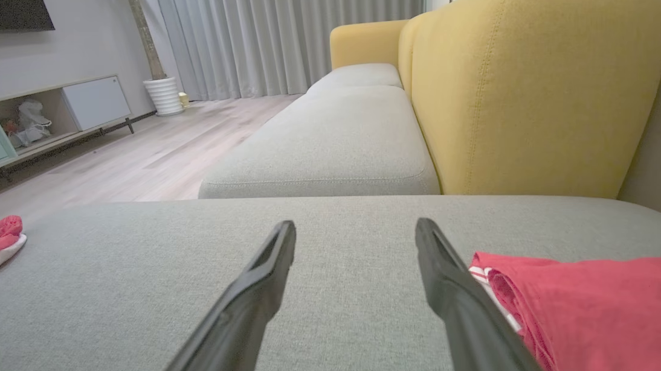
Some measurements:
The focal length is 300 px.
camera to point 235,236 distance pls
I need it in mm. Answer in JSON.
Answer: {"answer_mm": 392}
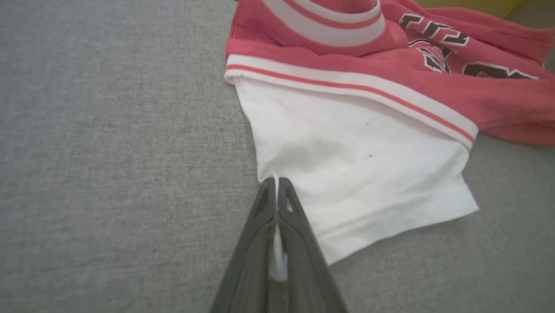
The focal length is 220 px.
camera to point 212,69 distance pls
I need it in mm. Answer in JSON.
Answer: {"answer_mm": 125}
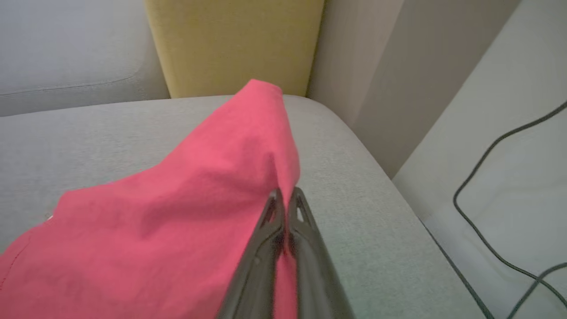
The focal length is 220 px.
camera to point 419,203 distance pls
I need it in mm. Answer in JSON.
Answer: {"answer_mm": 584}
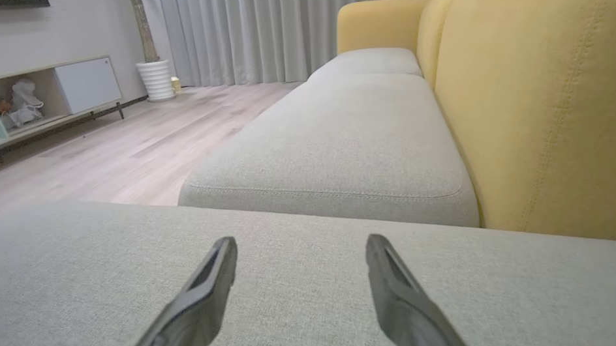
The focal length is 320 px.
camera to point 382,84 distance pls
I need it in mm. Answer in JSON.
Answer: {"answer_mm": 1212}
